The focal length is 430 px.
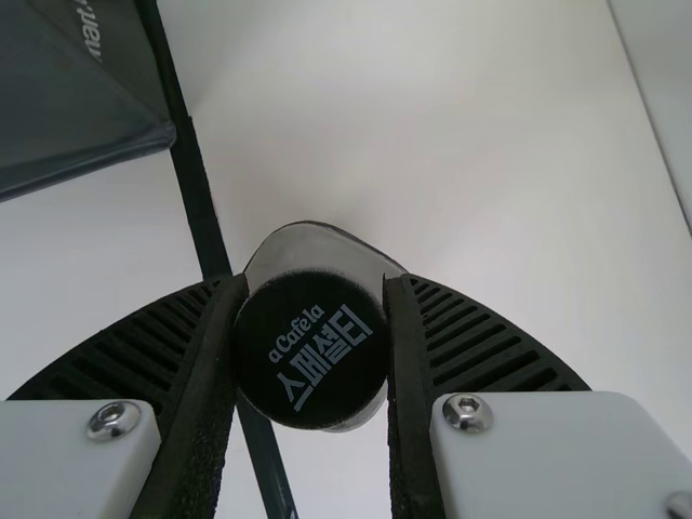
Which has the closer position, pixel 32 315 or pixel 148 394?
pixel 148 394

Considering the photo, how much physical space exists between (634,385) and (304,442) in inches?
8.54

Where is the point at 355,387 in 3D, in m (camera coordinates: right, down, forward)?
(0.002, 0.030, 0.098)

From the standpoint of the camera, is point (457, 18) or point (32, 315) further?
point (457, 18)

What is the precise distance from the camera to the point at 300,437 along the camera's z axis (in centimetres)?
26.8

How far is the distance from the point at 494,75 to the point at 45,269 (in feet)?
1.078

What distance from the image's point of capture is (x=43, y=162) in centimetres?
25.7

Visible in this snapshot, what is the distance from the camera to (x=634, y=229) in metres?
0.283

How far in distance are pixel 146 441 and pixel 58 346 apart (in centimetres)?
26.2

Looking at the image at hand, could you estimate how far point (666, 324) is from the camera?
27.8 centimetres

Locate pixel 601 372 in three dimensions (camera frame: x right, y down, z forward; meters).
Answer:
(0.166, 0.074, 0.274)

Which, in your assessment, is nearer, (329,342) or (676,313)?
(329,342)

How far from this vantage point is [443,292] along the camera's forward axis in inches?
4.15

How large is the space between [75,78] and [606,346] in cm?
33.8

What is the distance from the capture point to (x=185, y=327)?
9.4cm

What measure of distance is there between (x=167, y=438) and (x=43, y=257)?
10.69 inches

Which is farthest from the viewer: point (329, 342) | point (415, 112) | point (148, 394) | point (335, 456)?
point (415, 112)

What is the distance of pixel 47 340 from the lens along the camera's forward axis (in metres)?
0.271

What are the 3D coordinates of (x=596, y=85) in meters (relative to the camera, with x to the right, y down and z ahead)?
(0.174, -0.120, 0.292)

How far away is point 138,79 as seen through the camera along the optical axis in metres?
0.239

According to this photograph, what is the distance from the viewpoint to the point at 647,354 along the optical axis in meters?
0.276

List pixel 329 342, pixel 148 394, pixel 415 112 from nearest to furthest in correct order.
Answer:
pixel 148 394 < pixel 329 342 < pixel 415 112

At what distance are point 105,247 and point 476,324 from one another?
263 mm
